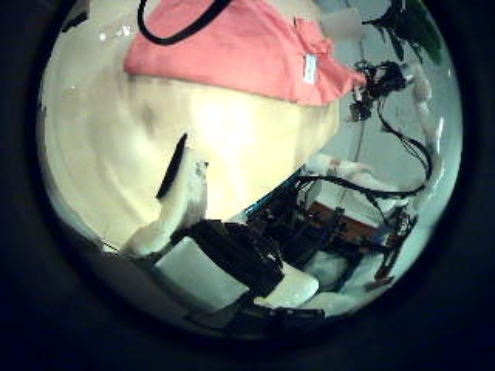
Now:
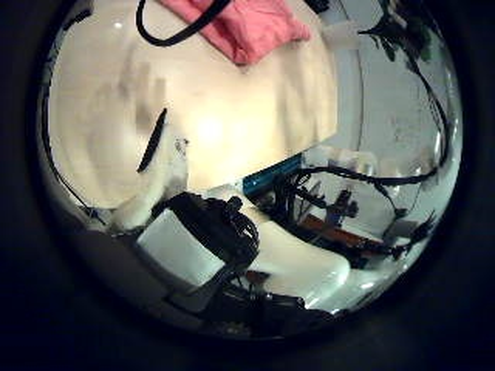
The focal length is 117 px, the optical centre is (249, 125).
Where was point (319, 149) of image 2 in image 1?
[319, 158]
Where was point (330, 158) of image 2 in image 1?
[328, 167]
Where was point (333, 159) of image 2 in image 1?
[331, 169]
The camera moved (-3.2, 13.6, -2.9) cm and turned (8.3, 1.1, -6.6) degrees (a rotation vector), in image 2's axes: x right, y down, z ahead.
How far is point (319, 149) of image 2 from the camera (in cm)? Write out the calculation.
Match in image 1: (319, 158)
Lens distortion: too large to triangulate
Depth ≈ 46.5 cm
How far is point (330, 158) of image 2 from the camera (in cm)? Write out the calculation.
Match in image 1: (328, 167)
Lens distortion: too large to triangulate
Depth ≈ 41.0 cm
